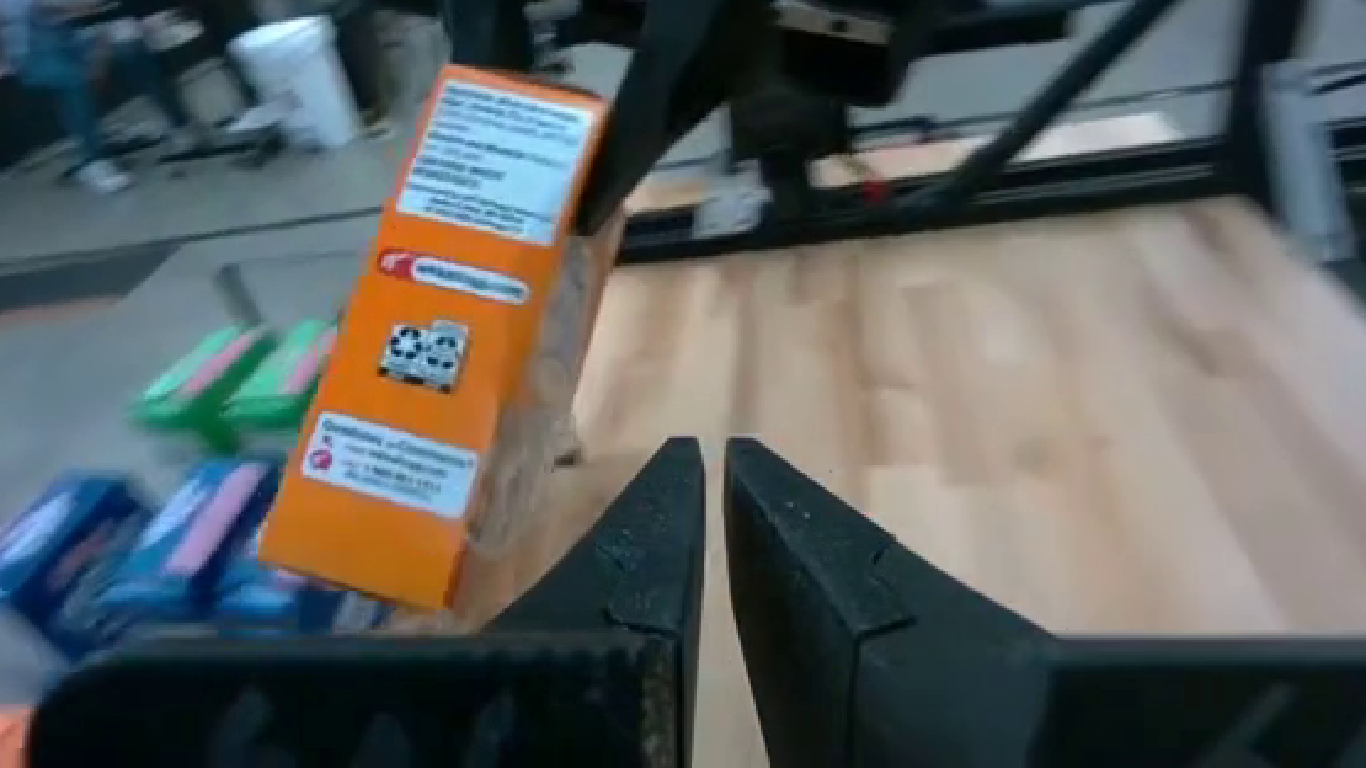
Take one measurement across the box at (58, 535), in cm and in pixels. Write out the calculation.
Actual size ≈ 6.7 cm
Endpoints: (25, 624), (82, 472)
Size in the image = √((82 - 25)² + (624 - 472)²) = 162 px
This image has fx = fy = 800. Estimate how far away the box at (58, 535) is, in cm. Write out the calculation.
Depth = focal length × actual size / size in the image = 800 × 6.7 / 162 = 33.1 cm
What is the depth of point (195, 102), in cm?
446.0
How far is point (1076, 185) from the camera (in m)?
0.671
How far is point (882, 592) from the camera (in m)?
0.065
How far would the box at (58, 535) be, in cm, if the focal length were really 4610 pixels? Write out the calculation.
Depth = focal length × actual size / size in the image = 4610 × 6.7 / 162 = 190.7 cm
